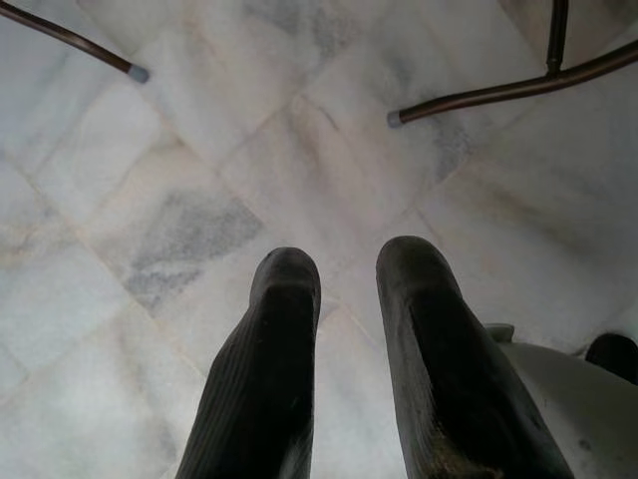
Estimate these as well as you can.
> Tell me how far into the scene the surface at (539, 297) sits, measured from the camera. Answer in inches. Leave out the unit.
23.8
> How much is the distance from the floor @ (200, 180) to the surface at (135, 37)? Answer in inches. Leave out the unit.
11.4
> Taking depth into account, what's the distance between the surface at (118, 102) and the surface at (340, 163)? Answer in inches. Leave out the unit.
16.2
